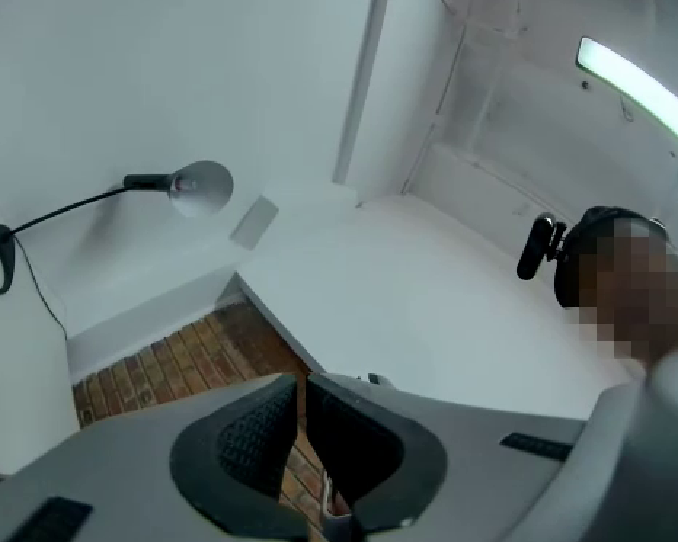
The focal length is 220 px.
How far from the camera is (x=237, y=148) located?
2.034 ft

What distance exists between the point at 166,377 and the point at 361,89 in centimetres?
134.3

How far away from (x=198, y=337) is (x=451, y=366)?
894mm

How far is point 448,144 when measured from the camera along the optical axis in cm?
155.6

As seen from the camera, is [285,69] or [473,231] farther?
[473,231]

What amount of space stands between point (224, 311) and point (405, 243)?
3.119ft

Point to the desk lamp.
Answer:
(70, 204)

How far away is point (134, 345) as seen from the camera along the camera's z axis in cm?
53.1

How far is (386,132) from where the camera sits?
1088mm

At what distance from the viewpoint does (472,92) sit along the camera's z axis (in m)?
1.27

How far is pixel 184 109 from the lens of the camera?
16.36 inches

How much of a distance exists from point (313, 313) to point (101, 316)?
681mm

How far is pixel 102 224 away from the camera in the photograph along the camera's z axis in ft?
1.30

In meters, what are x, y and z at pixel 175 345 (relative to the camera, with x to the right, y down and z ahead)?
(-0.556, 0.264, 0.608)

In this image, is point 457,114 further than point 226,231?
Yes

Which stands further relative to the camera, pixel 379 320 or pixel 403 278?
pixel 403 278

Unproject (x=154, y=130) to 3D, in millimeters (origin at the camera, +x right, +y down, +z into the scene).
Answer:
(-464, -378, 388)

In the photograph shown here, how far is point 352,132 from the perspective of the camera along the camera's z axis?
0.93 meters
